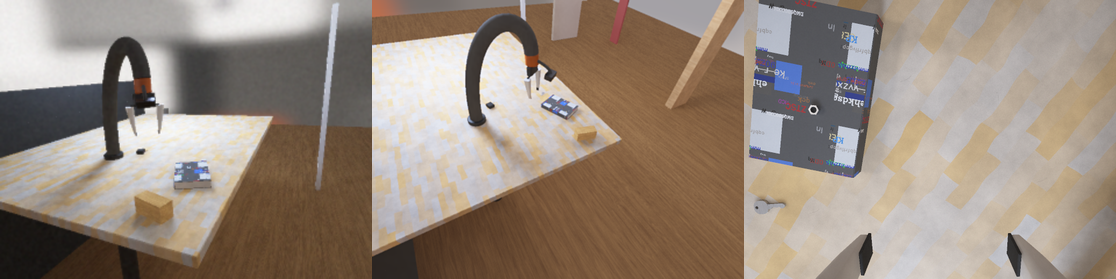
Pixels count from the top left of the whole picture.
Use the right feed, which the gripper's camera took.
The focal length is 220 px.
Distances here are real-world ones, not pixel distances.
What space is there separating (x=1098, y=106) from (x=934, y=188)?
21.4cm

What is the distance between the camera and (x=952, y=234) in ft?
0.912

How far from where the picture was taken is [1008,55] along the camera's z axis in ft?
0.793

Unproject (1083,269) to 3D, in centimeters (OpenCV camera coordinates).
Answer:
(20.1, 17.0, 28.1)

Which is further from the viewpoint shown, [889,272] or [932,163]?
[889,272]

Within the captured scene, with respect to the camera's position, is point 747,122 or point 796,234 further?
point 796,234

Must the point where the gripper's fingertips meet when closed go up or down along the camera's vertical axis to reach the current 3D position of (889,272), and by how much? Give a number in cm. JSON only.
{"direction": "down", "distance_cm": 12.1}

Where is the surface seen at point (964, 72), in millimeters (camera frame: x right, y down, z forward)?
(39, -77, 246)

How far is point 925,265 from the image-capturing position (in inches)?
11.27

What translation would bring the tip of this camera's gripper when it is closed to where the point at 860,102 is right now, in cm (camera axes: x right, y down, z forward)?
(-7.9, -9.7, 10.9)

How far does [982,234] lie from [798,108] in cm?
26.4

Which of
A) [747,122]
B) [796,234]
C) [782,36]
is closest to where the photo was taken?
[782,36]

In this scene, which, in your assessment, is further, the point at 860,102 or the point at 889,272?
the point at 889,272

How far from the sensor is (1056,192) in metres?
0.265

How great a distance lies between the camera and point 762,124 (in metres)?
0.236

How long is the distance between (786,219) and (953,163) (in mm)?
229

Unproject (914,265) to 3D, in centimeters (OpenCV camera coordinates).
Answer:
(-2.1, 16.7, 28.6)

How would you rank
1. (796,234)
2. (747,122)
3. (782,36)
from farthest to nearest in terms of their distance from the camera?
(796,234) > (747,122) > (782,36)

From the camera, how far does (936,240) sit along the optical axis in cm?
28.0

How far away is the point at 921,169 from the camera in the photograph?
0.265 meters

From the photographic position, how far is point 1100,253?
277mm

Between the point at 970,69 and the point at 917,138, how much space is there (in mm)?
101

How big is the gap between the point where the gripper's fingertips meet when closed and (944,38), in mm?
209

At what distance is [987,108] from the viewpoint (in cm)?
25.2

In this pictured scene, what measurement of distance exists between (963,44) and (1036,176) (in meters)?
0.178

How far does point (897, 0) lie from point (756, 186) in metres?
0.284
